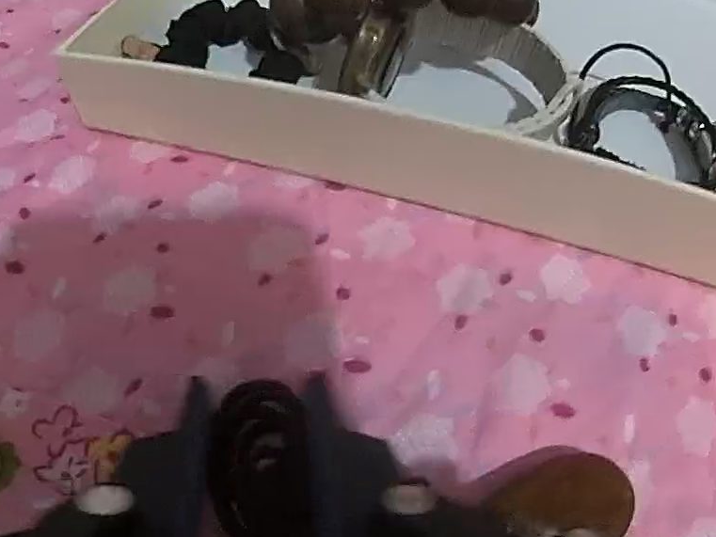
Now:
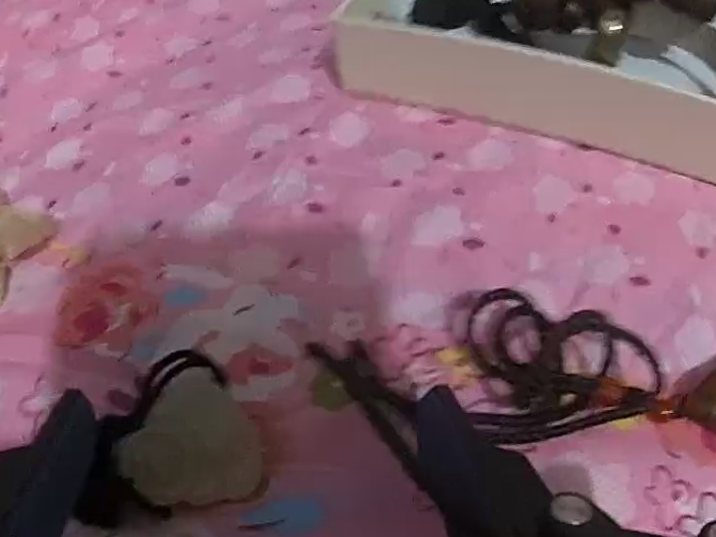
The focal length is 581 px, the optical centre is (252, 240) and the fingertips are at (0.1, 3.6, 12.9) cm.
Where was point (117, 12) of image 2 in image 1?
out of view
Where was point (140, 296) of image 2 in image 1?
out of view
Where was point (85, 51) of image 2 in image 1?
out of view
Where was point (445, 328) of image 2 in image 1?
[109, 413]
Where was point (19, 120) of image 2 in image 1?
out of view
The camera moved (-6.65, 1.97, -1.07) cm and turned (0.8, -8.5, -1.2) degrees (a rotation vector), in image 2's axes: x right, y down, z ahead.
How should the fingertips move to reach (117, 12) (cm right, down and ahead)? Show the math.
In image 1: out of view, so can't triangulate
Depth by eye ≈ 30.5 cm
Right of the camera ≈ -7.6 cm
Down from the camera ≈ -12.9 cm
From the fingertips = (right, down, depth) - fingertips = (-7.6, -12.9, 30.5) - (0.1, 3.6, 12.9) = (-7.7, -16.5, 17.6) cm
Between the fingers? no
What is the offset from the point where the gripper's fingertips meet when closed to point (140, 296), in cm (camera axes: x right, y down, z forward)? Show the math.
In image 1: out of view, so can't triangulate
Depth by eye ≈ 17.1 cm
Right of the camera = (x - centre x) * depth / focal length = (140 - 252) * 17.1 / 581 = -3.3 cm
Down from the camera = (y - centre y) * depth / focal length = (296 - 240) * 17.1 / 581 = 1.6 cm
From the fingertips = (right, down, depth) - fingertips = (-3.3, 1.6, 17.1) - (0.1, 3.6, 12.9) = (-3.4, -2.0, 4.2) cm
Between the fingers? no
